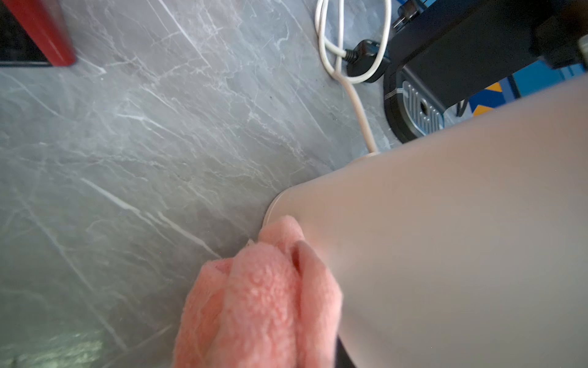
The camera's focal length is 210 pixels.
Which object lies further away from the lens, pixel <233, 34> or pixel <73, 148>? Pixel <233, 34>
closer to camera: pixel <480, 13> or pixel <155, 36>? Pixel <155, 36>
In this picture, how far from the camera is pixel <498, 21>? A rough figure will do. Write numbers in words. Two hundred thirty-two millimetres
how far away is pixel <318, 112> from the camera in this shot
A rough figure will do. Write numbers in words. Two hundred twenty-one millimetres
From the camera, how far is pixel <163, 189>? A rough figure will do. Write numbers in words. One hundred thirty-one millimetres
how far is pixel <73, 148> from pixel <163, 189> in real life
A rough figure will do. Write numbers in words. Forty-eight millimetres
